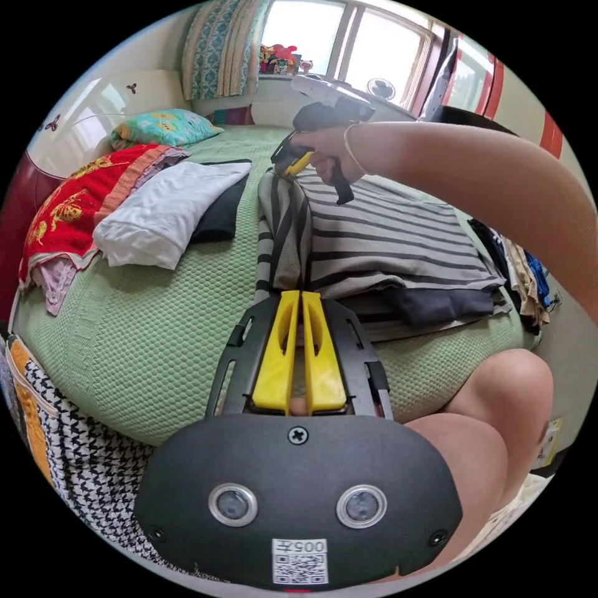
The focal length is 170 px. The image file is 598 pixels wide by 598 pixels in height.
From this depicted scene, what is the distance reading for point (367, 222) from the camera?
0.969ft

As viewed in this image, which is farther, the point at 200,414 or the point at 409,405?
the point at 409,405

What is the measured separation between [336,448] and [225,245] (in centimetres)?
28.3

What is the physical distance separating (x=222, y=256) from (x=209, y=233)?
0.149 feet

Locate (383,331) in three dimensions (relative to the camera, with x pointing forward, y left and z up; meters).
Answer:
(0.222, -0.115, -0.038)

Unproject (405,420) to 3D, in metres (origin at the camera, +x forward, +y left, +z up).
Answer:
(0.197, -0.157, -0.174)

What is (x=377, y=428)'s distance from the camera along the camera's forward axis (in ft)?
0.156

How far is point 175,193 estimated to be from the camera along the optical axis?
260 millimetres

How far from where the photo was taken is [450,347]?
23.0cm

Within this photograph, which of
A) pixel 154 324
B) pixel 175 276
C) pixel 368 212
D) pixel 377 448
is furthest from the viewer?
pixel 368 212

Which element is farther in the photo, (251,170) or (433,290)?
(251,170)

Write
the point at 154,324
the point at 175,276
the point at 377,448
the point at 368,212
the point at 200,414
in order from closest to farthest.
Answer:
the point at 377,448, the point at 200,414, the point at 154,324, the point at 175,276, the point at 368,212

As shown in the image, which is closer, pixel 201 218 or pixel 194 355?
pixel 194 355

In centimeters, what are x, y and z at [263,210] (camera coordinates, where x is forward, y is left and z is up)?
(28.2, 6.6, 16.5)

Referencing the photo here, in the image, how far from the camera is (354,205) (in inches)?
12.53

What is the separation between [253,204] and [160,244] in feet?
0.648

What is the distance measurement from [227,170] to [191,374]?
1.468 feet

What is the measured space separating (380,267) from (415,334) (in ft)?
0.380

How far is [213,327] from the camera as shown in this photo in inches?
7.85

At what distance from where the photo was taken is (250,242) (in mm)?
265

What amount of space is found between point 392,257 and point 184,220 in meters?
0.332

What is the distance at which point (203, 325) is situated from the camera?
199mm

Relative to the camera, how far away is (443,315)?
0.757 ft
